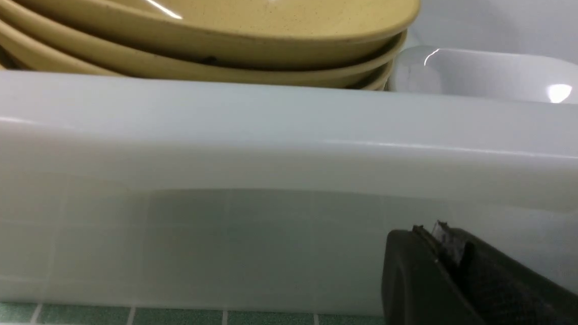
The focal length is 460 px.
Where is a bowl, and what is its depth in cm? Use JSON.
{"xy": [286, 14], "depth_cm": 29.3}
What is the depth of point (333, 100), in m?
0.137
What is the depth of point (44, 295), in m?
0.225
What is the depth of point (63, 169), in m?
0.122
